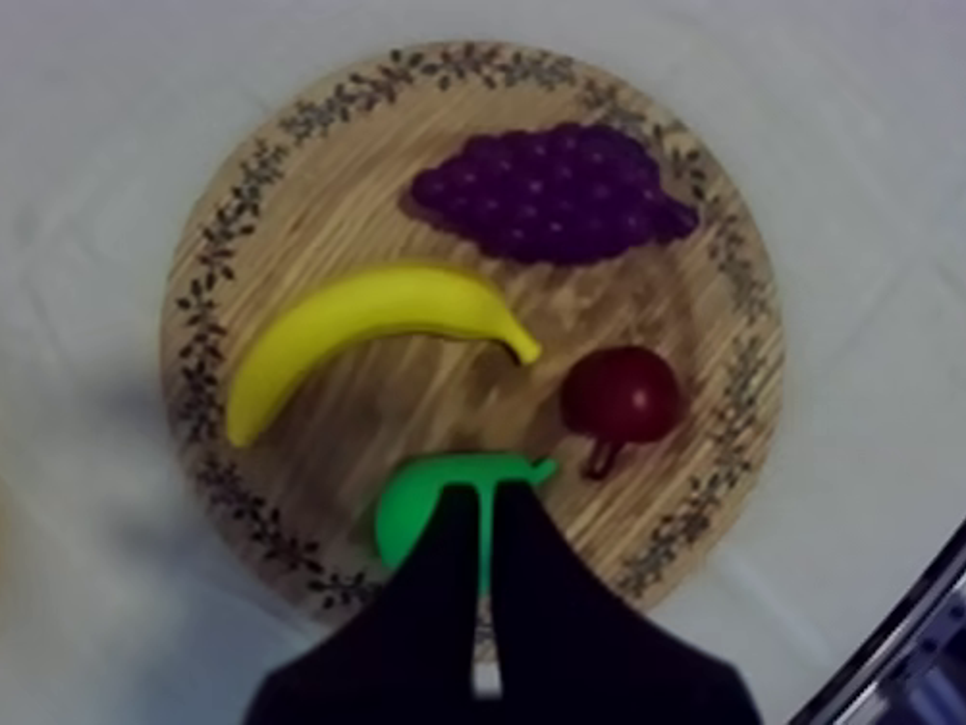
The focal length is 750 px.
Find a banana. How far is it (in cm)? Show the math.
Pixel: (400, 297)
Edges: (234, 378), (503, 300)
Size in the image = sqrt((503 - 234)**2 + (378 - 300)**2) = 280 px
Physical size ~ 14.1 cm
Distance from the camera = focal length * physical size / size in the image = 750 * 14.1 / 280 = 37.8 cm
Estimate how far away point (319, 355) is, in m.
0.362
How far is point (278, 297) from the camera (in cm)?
38.8
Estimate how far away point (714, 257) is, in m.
0.402
